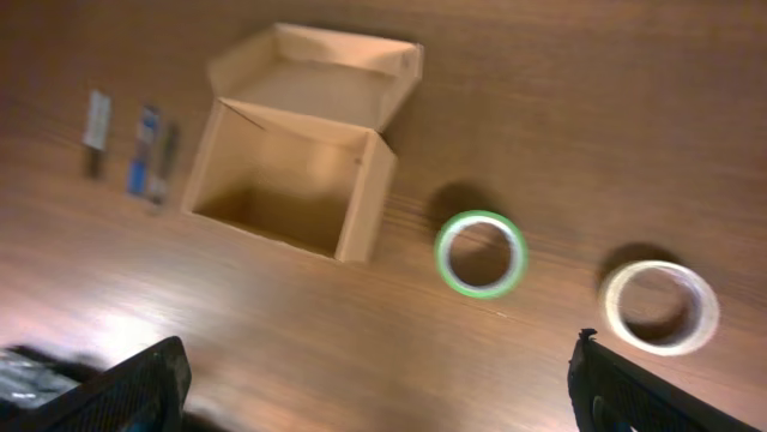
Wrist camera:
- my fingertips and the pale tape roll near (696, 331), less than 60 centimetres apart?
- Yes.
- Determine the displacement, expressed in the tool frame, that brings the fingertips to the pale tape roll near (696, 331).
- 30.4 centimetres right, 18.5 centimetres down and 22.2 centimetres forward.
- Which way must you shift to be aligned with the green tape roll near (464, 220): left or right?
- Right.
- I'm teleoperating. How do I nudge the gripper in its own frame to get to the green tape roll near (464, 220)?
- 8.6 centimetres right, 10.2 centimetres down and 29.7 centimetres forward.
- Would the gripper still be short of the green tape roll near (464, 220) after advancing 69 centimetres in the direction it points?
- No.
